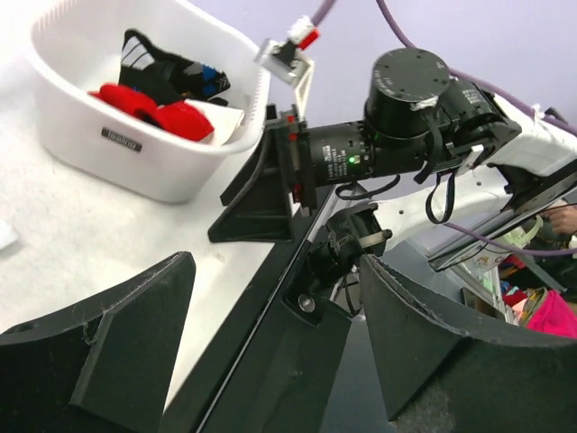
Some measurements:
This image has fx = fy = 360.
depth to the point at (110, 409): 3.2 inches.
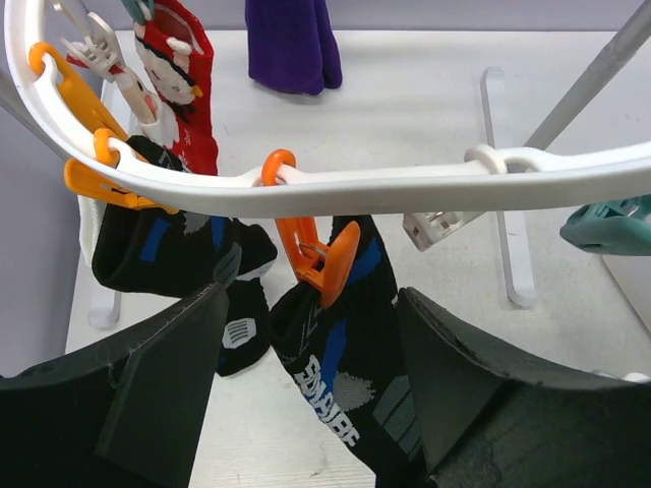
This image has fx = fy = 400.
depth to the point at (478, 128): 24.3 inches.
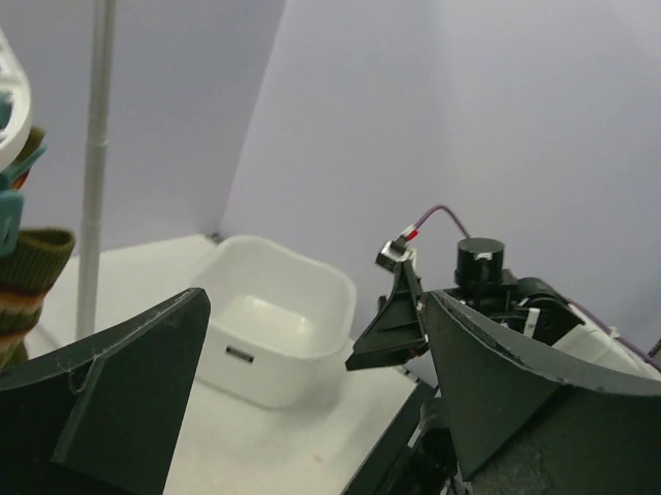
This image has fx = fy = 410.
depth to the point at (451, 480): 23.8 inches.
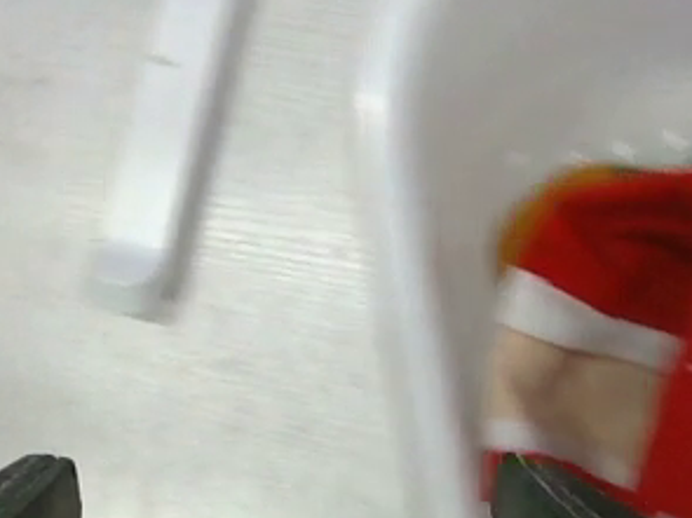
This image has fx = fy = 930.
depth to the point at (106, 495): 14.5 inches.
